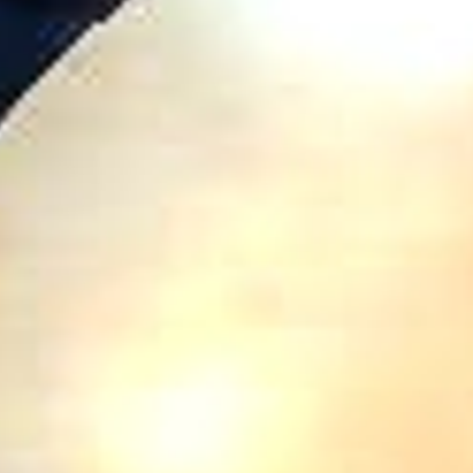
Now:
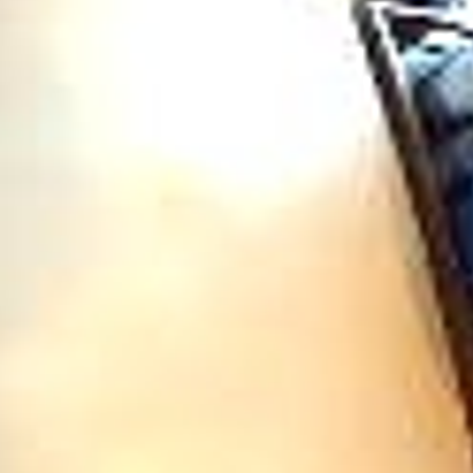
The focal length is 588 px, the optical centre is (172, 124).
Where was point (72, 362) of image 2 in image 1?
[268, 14]
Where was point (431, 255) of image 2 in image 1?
out of view
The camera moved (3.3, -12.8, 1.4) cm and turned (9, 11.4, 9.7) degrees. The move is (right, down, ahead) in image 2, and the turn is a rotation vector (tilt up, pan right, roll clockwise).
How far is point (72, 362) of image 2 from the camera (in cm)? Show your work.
Match in image 1: (268, 14)
Lens distortion: too large to triangulate
Estimated depth ≈ 27.6 cm
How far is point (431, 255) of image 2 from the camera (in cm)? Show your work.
Match in image 1: out of view, so can't triangulate
Estimated depth ≈ 48.5 cm
